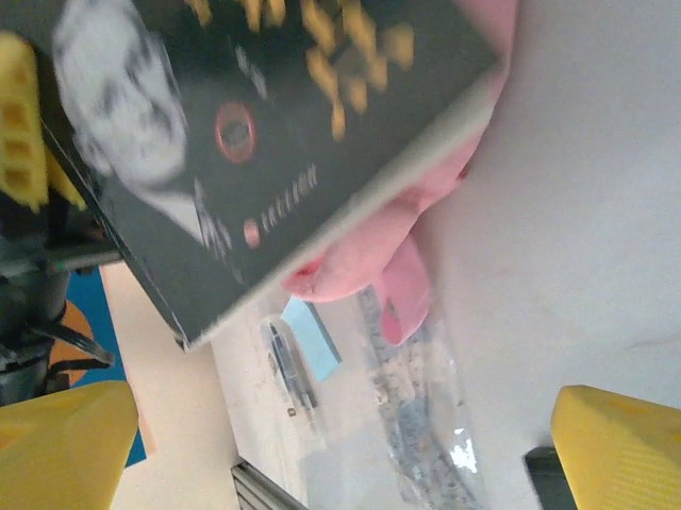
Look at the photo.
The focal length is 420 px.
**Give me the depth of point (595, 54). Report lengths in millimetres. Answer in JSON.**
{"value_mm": 157}

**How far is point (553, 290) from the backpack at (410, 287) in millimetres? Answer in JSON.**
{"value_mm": 84}

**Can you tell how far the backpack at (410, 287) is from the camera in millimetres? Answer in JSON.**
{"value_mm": 252}

